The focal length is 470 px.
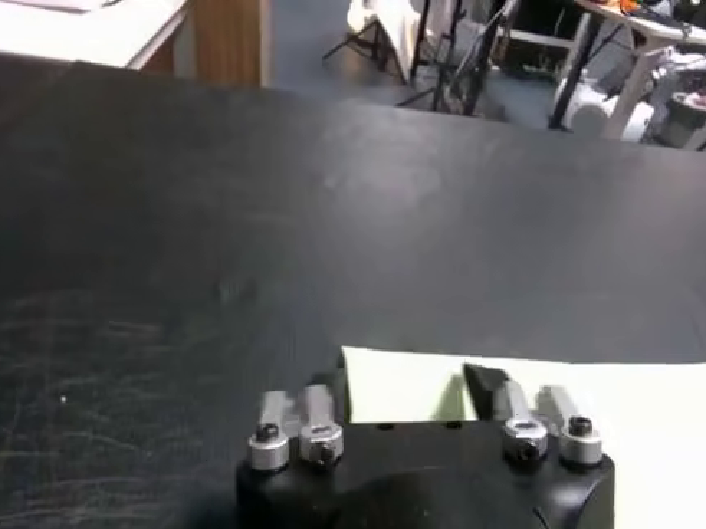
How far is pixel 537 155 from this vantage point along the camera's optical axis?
48.0 cm

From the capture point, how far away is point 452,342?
0.263 metres

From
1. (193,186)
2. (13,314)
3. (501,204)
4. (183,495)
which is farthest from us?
(501,204)

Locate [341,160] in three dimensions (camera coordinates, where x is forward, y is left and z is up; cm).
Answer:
(40.6, 0.9, 8.9)

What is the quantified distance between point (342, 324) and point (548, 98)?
11.724 ft

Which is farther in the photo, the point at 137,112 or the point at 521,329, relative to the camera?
the point at 137,112

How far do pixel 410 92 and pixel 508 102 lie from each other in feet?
2.257

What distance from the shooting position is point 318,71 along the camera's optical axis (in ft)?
9.756

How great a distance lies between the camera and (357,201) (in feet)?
1.184

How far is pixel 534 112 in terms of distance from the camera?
3010 millimetres

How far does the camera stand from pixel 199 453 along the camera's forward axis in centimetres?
19.5

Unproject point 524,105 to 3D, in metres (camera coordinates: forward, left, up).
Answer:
(3.078, -1.149, 1.063)

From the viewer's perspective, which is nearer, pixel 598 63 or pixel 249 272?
pixel 249 272

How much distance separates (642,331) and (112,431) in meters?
0.304

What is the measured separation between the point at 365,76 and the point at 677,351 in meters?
3.013

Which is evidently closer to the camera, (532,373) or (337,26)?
(532,373)

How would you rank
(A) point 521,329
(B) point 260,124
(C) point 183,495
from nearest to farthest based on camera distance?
(C) point 183,495
(A) point 521,329
(B) point 260,124

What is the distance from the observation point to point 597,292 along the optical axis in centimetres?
32.1

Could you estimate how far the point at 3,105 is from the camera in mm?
390

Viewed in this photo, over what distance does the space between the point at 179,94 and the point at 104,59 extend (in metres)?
0.138

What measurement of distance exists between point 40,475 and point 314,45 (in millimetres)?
3602

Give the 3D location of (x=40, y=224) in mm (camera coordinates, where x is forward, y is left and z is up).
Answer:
(289, 181, 23)

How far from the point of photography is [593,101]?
2545 millimetres
